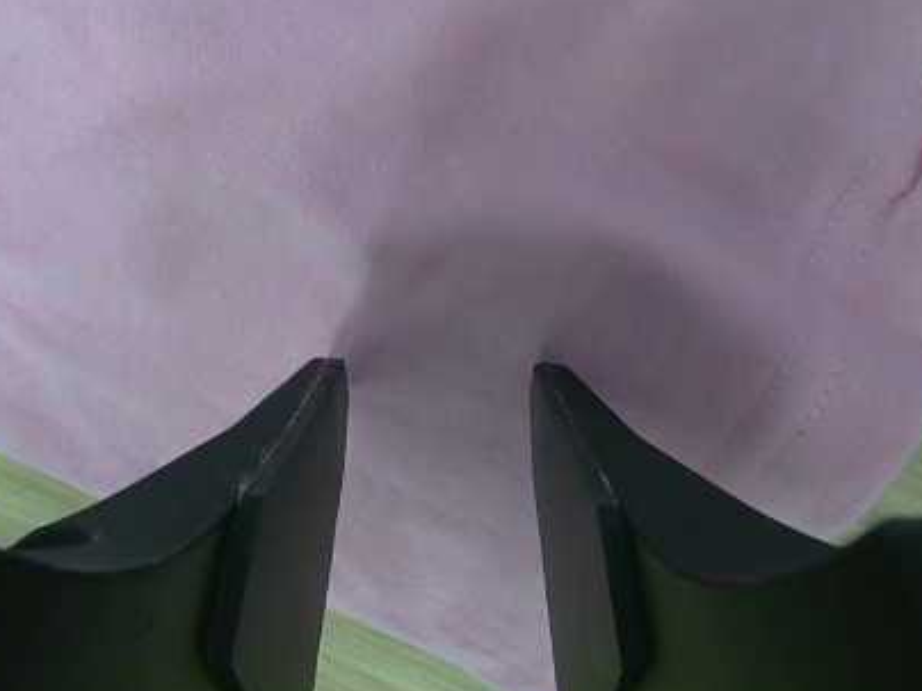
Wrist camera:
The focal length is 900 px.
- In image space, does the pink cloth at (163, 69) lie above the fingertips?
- yes
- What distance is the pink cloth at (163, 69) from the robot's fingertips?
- around 6.9 centimeters
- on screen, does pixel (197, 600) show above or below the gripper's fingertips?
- below
